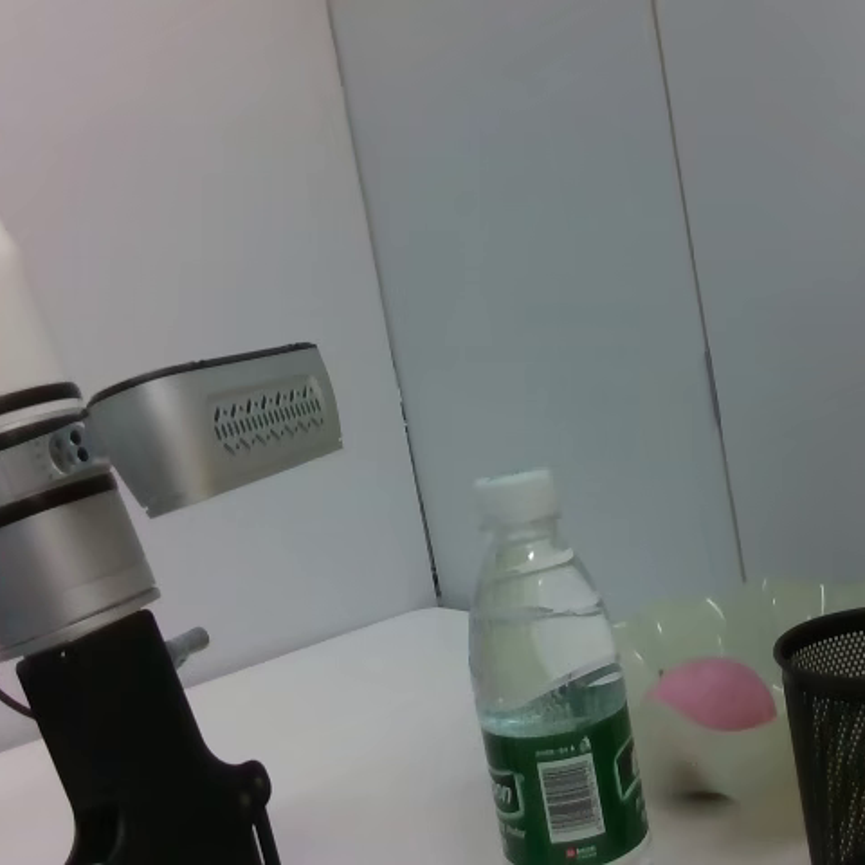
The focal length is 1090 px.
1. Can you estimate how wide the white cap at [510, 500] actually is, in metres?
Close to 0.019 metres.
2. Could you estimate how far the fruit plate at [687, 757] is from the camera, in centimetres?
The fruit plate at [687, 757] sits about 48.7 centimetres away.
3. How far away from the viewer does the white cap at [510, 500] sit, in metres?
It's about 0.414 metres away.
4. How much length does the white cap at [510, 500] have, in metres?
Roughly 0.031 metres at its longest.
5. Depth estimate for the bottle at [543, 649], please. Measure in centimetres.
That's 41.2 centimetres.
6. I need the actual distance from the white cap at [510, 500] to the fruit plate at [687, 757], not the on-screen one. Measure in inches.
The distance is about 6.3 inches.
